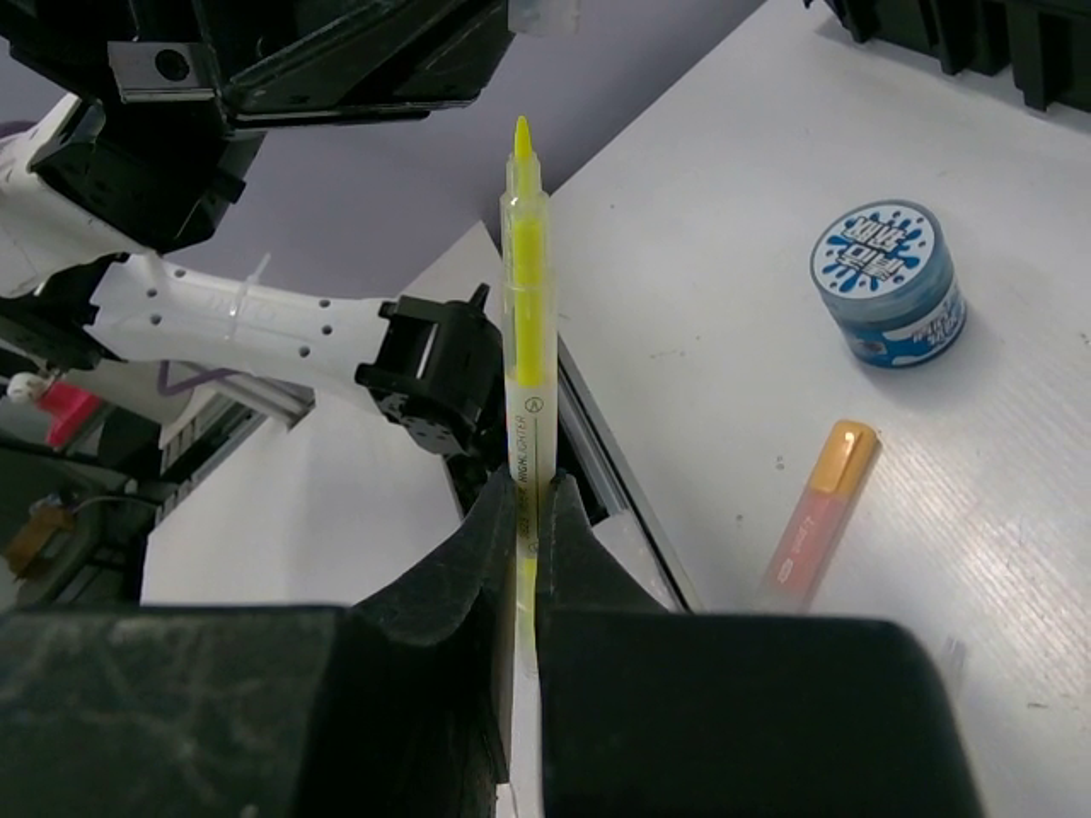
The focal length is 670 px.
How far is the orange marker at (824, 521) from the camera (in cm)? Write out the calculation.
True size: about 2.6 cm
Endpoints: (794, 508), (842, 529)
Apparent size = sqrt((842 - 794)^2 + (529 - 508)^2) = 52 px
Depth = focal length * true size / apparent size = 670 * 2.6 / 52 = 33.5 cm
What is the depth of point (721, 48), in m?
0.612
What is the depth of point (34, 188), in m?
0.271
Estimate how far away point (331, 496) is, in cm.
65.7
